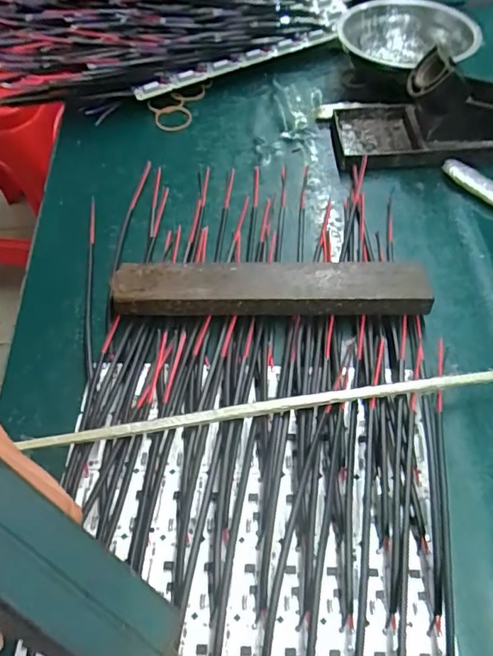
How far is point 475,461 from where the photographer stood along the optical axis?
0.277 meters

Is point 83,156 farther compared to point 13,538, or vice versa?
point 83,156

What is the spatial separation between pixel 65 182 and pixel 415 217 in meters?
0.275

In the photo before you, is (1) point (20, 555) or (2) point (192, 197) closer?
(1) point (20, 555)

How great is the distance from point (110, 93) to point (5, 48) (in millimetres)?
88

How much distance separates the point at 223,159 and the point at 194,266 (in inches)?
5.49

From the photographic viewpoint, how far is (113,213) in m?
0.404

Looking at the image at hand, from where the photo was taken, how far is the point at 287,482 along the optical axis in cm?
27.3

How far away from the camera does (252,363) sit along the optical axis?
313mm

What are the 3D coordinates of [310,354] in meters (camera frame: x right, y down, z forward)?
(0.039, 0.017, 0.317)

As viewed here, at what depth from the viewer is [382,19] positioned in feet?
1.723

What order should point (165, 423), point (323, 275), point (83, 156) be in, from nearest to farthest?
point (165, 423), point (323, 275), point (83, 156)

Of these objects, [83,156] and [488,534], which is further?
[83,156]

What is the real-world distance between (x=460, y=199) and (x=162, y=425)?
288 millimetres

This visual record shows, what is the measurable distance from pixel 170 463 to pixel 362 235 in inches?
8.43

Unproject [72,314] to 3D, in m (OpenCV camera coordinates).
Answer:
(-0.115, -0.008, 0.349)

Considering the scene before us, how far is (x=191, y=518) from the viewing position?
26.2cm

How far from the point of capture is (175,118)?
0.479 metres

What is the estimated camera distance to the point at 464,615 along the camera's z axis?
0.233 meters

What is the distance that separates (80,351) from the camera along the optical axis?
1.086 ft

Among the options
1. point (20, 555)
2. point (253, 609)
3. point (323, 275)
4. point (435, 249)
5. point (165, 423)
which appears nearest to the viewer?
point (20, 555)

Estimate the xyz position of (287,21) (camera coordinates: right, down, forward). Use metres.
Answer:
(0.041, -0.297, 0.520)

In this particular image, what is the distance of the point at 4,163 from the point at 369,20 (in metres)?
0.749
